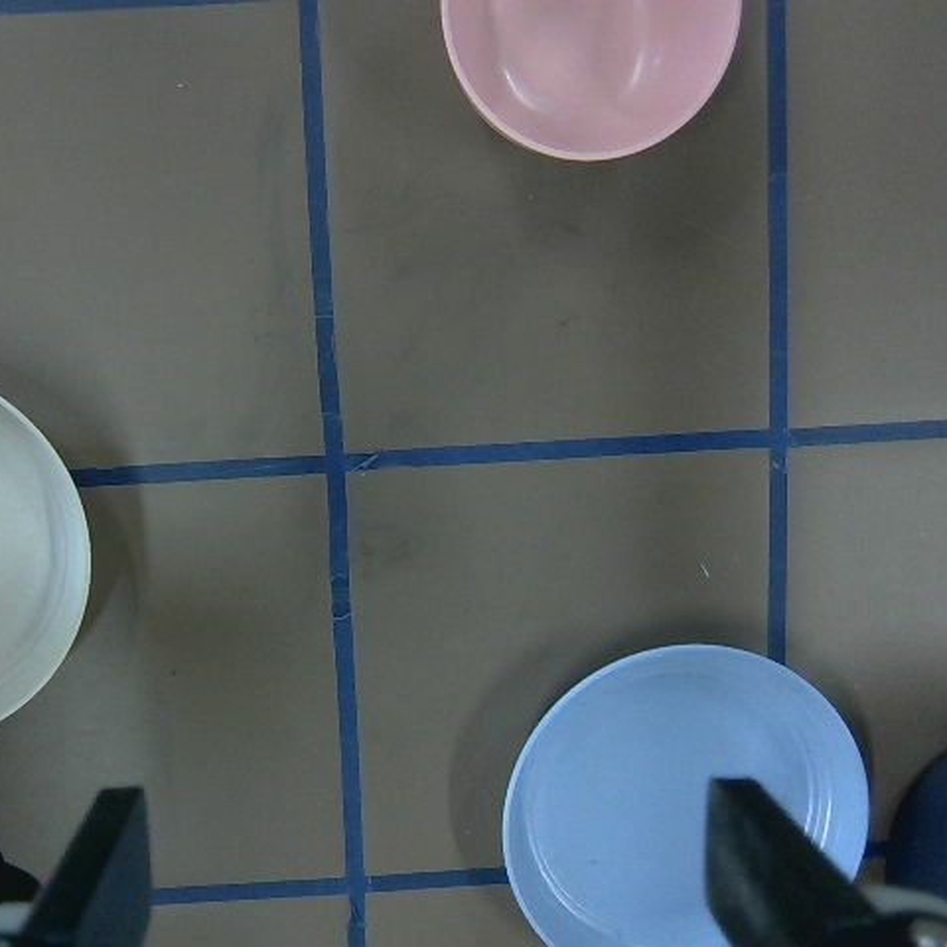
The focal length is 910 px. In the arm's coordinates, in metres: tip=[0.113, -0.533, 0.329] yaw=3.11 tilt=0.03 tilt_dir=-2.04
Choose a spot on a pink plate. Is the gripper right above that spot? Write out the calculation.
Pink plate: at (588, 79)
Where the gripper would land: (369, 542)
Gap right in the image ~ 0.115 m
Gap up in the image ~ 0.236 m
Image right, in the arm's axes = (cos(yaw), sin(yaw)) = (cos(3.11), sin(3.11)) = (-1.000, 0.032)
Image up, in the arm's axes = (-sin(yaw), cos(yaw)) = (-0.032, -1.000)
Move = gap right * image right + gap up * image up = 0.115 * (-1.000, 0.032) + 0.236 * (-0.032, -1.000) = (-0.123, -0.232) m
Target = tip + move = (0.113, -0.533) + (-0.123, -0.232) = (-0.010, -0.765) m
Length of the move = sqrt((-0.123)**2 + (-0.232)**2) = 0.263 m
Lined up (within 0.02 m)? 0.263 >= 0.02, so no
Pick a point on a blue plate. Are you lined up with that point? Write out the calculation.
Blue plate: at (618, 764)
Where the gripper would land: (369, 542)
Gap right in the image ~ 0.136 m
Gap up in the image ~ -0.128 m
Image right, in the arm's axes = (cos(yaw), sin(yaw)) = (cos(3.11), sin(3.11)) = (-1.000, 0.032)
Image up, in the arm's axes = (-sin(yaw), cos(yaw)) = (-0.032, -1.000)
Move = gap right * image right + gap up * image up = 0.136 * (-1.000, 0.032) + (-0.128) * (-0.032, -1.000) = (-0.132, 0.132) m
Target = tip + move = (0.113, -0.533) + (-0.132, 0.132) = (-0.019, -0.401) m
Length of the move = sqrt((-0.132)**2 + 0.132**2) = 0.187 m
Lined up (within 0.02 m)? 0.187 >= 0.02, so no
